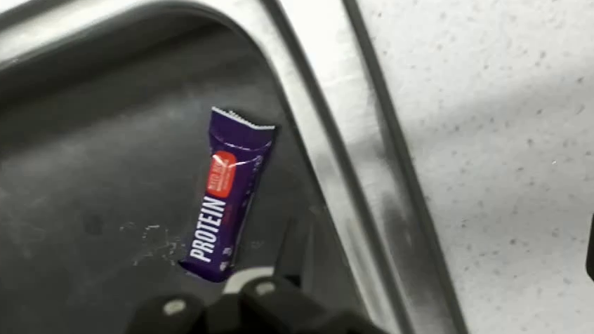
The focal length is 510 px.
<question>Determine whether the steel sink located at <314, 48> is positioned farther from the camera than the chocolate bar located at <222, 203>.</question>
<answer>No.</answer>
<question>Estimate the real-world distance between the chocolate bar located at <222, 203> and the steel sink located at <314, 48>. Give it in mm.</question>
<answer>Around 196 mm.</answer>
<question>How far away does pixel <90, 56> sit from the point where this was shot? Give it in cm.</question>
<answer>Around 38.3 cm.</answer>
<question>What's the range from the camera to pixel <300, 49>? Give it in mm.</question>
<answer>Around 251 mm.</answer>
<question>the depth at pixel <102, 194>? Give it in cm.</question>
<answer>Around 45.1 cm.</answer>
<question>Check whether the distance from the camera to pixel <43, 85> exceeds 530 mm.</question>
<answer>No.</answer>
